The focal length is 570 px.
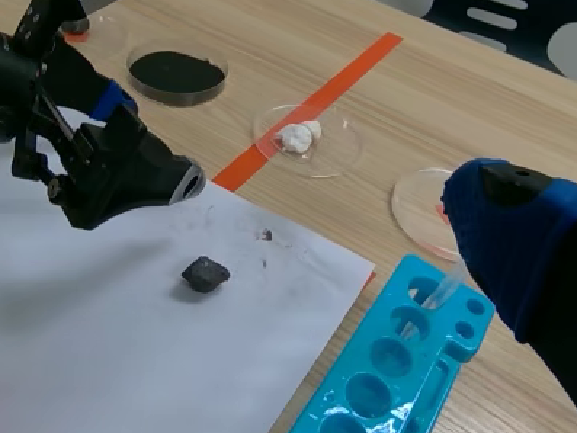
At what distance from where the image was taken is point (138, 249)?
36.5 centimetres

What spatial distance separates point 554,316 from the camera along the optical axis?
0.090 metres

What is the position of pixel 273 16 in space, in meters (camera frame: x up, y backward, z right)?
(0.219, -0.608, -0.016)

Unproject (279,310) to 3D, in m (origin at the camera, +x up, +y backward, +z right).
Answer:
(-0.056, -0.351, -0.006)

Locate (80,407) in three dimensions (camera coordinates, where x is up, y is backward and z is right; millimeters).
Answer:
(-96, -292, -105)

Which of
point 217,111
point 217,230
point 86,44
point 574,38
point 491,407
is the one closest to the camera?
point 491,407

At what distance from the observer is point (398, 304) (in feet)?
0.993

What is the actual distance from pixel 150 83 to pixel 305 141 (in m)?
0.147

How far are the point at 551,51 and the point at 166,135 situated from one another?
990mm

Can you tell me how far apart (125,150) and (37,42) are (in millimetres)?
83

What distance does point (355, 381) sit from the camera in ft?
0.892

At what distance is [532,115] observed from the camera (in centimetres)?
55.8

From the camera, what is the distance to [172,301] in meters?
0.343

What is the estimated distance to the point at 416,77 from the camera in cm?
57.1

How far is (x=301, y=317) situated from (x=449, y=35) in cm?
44.2

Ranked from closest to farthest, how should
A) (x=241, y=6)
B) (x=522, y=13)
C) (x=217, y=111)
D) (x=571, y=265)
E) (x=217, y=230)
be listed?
(x=571, y=265), (x=217, y=230), (x=217, y=111), (x=241, y=6), (x=522, y=13)

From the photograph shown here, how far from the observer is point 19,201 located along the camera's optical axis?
37.3 centimetres

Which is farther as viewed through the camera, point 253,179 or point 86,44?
point 86,44

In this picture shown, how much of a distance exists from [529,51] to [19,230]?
3.238ft

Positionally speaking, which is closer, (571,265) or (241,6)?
(571,265)

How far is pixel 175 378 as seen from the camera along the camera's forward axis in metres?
0.311

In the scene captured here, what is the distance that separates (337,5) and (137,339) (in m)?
0.481

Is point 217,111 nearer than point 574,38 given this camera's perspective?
Yes
